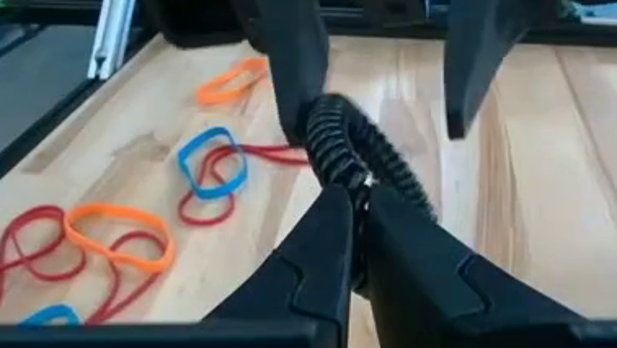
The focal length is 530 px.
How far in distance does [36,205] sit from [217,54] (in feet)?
0.71

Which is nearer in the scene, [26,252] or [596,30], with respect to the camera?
[26,252]

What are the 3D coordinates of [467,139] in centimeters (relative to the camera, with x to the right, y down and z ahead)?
(10.6, -2.3, 35.1)

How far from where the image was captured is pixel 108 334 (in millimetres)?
37

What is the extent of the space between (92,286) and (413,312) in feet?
0.75

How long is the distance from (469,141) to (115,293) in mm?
231

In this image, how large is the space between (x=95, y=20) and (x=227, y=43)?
1.318ft

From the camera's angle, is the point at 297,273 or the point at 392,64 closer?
the point at 297,273

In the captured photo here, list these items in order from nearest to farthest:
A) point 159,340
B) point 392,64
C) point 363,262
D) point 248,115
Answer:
point 159,340, point 363,262, point 248,115, point 392,64

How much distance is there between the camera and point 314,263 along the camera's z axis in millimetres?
74

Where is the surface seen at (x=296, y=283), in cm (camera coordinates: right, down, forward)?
(-0.1, 1.3, 6.8)

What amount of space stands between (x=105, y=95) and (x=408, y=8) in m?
0.30

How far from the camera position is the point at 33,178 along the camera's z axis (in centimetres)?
33.7

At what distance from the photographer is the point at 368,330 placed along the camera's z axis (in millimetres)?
240

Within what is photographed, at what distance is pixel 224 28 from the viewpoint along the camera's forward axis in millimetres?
203

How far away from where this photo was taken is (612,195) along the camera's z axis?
30.2 centimetres

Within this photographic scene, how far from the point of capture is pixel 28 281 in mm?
271

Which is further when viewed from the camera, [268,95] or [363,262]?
[268,95]

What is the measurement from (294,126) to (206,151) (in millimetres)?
237

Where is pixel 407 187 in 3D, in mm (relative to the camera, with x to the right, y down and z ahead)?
(23, 3, 124)

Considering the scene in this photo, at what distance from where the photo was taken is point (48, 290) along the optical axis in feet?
0.87

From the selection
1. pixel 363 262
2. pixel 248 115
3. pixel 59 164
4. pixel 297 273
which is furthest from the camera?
pixel 248 115

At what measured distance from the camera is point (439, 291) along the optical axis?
0.07 metres
